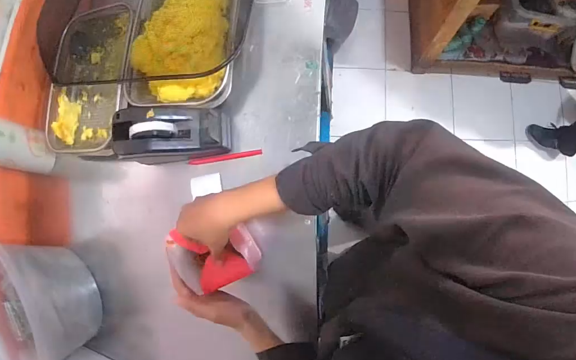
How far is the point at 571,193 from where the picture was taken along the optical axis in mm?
1242

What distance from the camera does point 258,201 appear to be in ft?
1.23

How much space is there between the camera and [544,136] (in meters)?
1.20

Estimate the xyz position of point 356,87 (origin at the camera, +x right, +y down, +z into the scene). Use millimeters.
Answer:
(288, -393, 1415)

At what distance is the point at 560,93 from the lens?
4.024 feet

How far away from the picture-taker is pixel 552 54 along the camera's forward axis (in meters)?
1.08

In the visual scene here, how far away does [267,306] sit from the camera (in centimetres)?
57.7

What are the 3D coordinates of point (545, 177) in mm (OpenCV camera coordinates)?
(1144, 33, 1245)

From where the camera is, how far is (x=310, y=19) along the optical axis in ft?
1.89

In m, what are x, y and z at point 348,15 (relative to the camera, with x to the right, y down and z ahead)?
(0.214, -0.629, 1.199)

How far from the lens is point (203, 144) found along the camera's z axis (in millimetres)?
518

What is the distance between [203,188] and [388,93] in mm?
1059

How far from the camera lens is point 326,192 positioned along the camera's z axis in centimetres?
33.8
